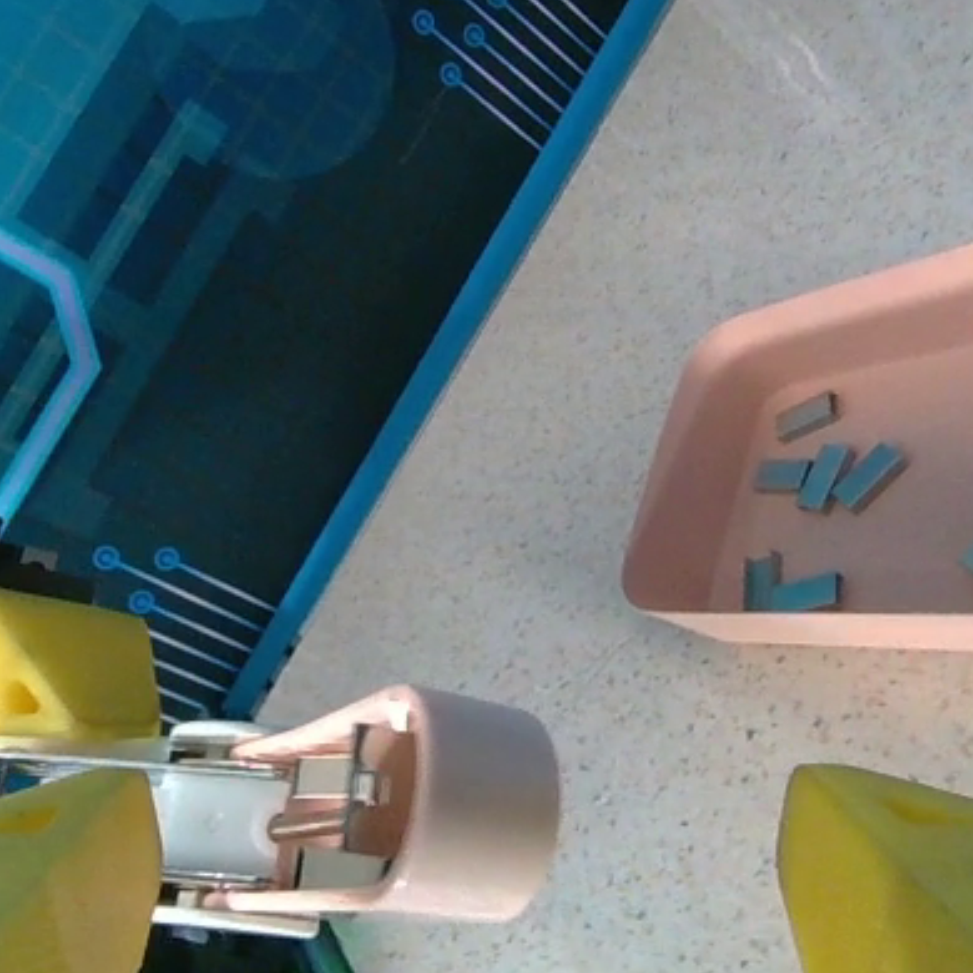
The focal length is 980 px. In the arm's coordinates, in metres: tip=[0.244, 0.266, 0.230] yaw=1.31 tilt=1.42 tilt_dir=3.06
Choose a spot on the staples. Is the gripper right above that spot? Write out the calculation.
Staples: at (824, 470)
Going straight down, the gripper lands at: (467, 816)
Error right in the picture ≈ -0.027 m (measured in the arm's xy plane; from this camera angle, the point appears right of the landing spot)
Error up in the picture ≈ 0.230 m
Picture right, in the arm's axes = (cos(yaw), sin(yaw)) = (cos(1.31), sin(1.31)) = (0.258, 0.966)
Picture up, in the arm's axes = (-sin(yaw), cos(yaw)) = (-0.966, 0.258)
Move = error right × picture right + error up × picture up = -0.027 × (0.258, 0.966) + 0.230 × (-0.966, 0.258) = (-0.229, 0.033) m
Goal = tip + move = (0.244, 0.266) + (-0.229, 0.033) = (0.015, 0.299) m
Distance to move = √((-0.229)² + 0.033²) = 0.231 m
Lined up (within 0.02 m)? 0.231 ≥ 0.02, so no
